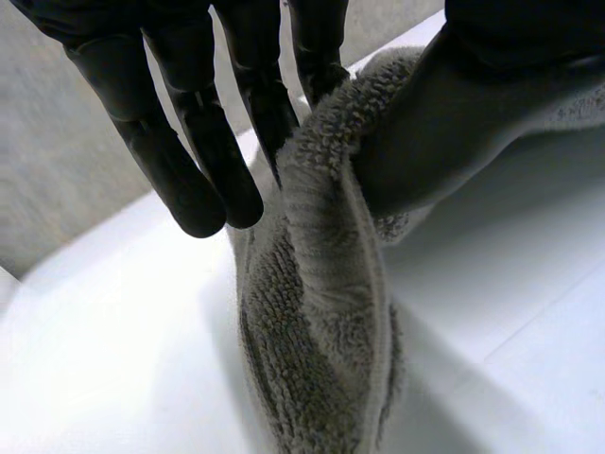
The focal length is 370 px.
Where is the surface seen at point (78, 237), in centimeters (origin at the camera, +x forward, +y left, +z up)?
(57.7, 35.1, -1.2)

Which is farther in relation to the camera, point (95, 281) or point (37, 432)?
point (95, 281)

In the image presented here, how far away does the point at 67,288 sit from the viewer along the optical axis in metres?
0.442

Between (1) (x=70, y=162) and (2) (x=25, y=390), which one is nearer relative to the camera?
(2) (x=25, y=390)

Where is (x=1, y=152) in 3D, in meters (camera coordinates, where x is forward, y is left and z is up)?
(0.504, 0.414, 0.106)

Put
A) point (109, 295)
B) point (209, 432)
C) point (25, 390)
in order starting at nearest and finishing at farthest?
point (209, 432) < point (25, 390) < point (109, 295)

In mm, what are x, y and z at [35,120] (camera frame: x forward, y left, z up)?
(506, 369, 151)

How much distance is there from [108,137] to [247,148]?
0.207 meters

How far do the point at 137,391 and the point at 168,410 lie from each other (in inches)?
1.56

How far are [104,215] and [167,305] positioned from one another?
35.8 centimetres

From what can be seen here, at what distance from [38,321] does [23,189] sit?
0.230m

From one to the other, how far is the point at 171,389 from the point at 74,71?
1.581 ft

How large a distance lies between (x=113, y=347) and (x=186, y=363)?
0.094 m

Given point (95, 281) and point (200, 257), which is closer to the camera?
point (200, 257)

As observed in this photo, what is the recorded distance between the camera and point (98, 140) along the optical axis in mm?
545

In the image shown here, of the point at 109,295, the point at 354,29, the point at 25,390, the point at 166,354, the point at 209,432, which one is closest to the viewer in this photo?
the point at 209,432

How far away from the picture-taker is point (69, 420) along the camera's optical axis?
246 millimetres

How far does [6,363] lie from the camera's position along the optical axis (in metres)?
0.360

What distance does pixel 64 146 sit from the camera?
20.88 inches

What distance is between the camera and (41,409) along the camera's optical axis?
27.2 cm

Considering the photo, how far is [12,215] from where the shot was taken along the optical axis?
53.6 centimetres

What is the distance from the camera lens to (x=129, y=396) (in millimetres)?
236

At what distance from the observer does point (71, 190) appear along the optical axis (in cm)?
55.4
